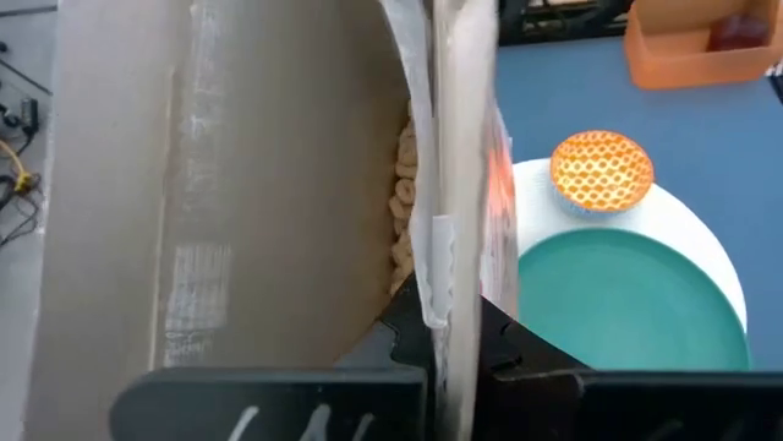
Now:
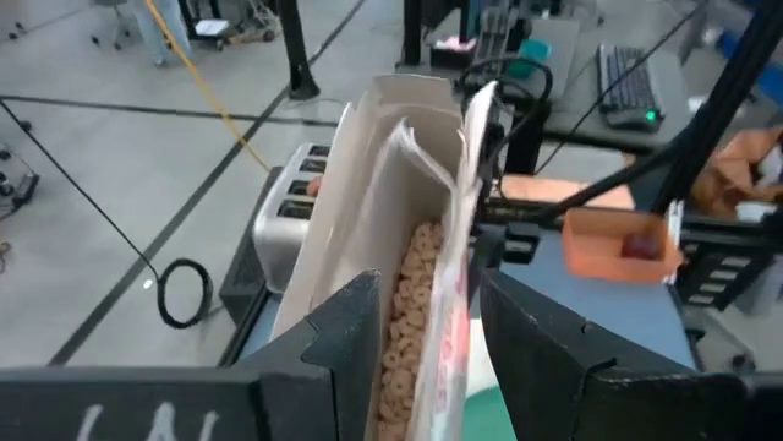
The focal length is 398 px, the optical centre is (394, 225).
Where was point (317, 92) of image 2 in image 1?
out of view
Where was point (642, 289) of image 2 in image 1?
[738, 90]
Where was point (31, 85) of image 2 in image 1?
out of view
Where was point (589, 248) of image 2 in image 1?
[660, 50]
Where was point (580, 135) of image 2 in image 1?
out of view
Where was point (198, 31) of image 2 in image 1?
out of view
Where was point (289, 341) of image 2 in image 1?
on the gripper
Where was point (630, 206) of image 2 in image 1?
out of view
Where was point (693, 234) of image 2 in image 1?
out of view
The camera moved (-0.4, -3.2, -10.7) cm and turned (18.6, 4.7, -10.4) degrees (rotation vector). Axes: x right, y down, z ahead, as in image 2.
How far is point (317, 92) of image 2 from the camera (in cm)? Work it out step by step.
Same point in image 1: out of view, so can't triangulate
Estimated depth ≈ 312.7 cm
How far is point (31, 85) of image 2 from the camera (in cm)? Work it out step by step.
Same point in image 1: out of view, so can't triangulate
Estimated depth ≈ 335.5 cm
